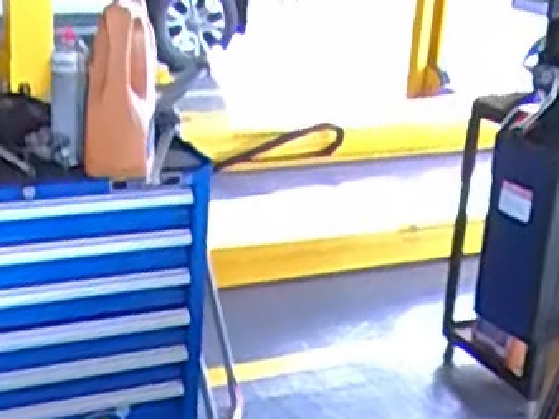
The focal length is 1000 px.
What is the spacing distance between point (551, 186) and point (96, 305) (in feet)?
2.611

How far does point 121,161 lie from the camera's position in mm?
1626

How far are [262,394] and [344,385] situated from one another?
0.228m

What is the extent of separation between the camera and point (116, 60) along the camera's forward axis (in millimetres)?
1507

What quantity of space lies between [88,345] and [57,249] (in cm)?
19.9

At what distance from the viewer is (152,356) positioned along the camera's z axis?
1.777 metres

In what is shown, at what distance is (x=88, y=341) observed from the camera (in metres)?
1.715

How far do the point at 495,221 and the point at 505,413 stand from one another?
39.51 inches

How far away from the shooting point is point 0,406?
5.523 feet

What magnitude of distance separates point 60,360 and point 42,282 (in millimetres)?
145

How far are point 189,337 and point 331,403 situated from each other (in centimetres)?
98.6

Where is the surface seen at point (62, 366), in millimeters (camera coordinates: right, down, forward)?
(-373, 270, 1704)

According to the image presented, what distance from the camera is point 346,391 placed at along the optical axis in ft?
8.831

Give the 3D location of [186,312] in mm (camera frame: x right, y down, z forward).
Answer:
(-165, 181, 1760)

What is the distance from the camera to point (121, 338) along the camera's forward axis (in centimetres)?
173.3

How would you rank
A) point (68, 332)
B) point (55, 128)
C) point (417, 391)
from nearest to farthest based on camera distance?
point (55, 128) < point (68, 332) < point (417, 391)

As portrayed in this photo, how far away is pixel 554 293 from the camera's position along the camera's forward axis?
5.967 ft

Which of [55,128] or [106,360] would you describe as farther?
[106,360]

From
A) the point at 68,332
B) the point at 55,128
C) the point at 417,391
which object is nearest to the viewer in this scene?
the point at 55,128

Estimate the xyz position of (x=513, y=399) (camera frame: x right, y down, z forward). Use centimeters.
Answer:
(63.0, 51.3, 273.0)

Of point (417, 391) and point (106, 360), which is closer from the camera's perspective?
point (106, 360)

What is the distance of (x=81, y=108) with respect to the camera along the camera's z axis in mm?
1588

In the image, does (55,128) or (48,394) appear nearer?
(55,128)
